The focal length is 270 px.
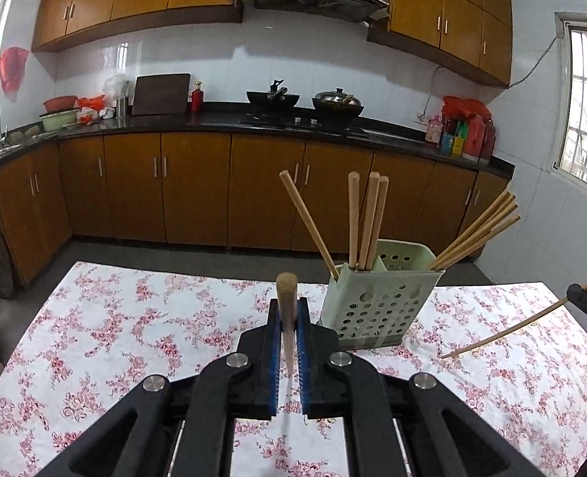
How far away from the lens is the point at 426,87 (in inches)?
65.83

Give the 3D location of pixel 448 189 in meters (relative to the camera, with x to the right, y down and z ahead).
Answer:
(0.979, -0.312, 1.494)

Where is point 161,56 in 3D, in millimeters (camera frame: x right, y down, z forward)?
(-921, -1276, 1411)

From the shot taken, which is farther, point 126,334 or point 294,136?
point 294,136

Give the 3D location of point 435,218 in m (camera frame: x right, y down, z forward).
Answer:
(0.928, -0.130, 1.594)

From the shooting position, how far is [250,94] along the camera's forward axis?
136.3 cm

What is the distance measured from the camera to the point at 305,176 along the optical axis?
54.92 inches

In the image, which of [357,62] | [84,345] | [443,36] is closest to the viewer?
[84,345]

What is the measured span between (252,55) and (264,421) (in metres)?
1.92

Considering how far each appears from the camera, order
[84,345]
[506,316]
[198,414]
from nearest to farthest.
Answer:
[198,414], [84,345], [506,316]

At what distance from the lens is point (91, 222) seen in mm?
1377

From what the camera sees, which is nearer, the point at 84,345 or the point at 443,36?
the point at 84,345

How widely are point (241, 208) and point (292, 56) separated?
1105 mm

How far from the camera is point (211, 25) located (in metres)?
1.35

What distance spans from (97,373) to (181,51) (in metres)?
1.95

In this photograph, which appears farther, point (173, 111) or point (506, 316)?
point (173, 111)

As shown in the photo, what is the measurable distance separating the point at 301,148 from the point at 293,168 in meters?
0.11

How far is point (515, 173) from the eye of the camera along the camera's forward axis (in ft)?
4.69

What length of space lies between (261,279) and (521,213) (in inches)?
71.58

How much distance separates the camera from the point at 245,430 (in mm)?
227

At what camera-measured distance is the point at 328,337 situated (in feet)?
0.32

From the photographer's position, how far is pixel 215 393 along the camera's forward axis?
6.4cm

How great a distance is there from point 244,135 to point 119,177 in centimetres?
75.3
